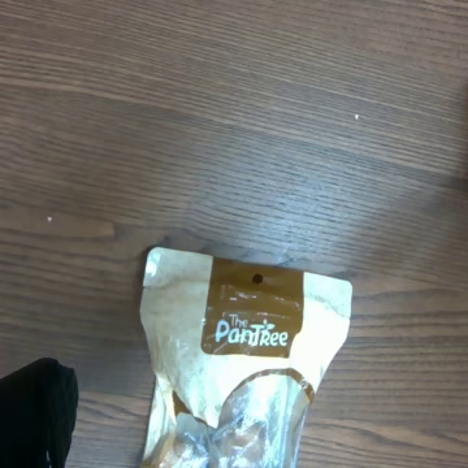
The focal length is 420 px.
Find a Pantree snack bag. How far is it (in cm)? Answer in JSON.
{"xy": [246, 323], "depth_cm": 28.5}
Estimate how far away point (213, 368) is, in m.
0.28
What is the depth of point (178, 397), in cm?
28.6
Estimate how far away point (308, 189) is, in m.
0.33
